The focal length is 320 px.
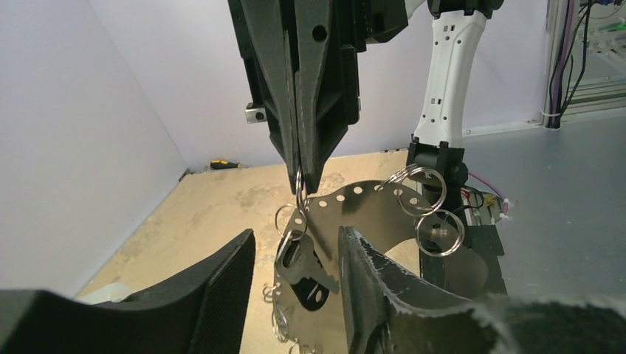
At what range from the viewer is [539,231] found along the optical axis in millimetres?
495

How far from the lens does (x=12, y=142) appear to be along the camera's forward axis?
0.618 m

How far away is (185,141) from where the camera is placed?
3.341ft

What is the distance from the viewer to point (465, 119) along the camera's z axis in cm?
77.1

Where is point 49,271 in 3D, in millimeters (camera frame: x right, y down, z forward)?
(-563, 191, 656)

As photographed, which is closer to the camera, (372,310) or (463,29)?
(372,310)

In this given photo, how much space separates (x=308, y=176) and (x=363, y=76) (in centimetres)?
66.4

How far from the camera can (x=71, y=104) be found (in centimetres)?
73.0

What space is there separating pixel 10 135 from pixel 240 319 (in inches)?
30.58

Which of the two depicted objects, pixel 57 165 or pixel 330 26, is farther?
pixel 57 165

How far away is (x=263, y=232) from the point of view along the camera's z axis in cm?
67.9

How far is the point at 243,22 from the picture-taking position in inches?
7.10

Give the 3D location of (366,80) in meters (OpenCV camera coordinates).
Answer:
(0.116, -0.240, 0.760)

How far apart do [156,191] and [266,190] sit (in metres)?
0.373

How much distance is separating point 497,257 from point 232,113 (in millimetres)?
745

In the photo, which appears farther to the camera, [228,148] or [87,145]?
[228,148]

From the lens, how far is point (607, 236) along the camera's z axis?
1.504 ft

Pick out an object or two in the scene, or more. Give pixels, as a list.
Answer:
- dark-headed small metal key (300,270)
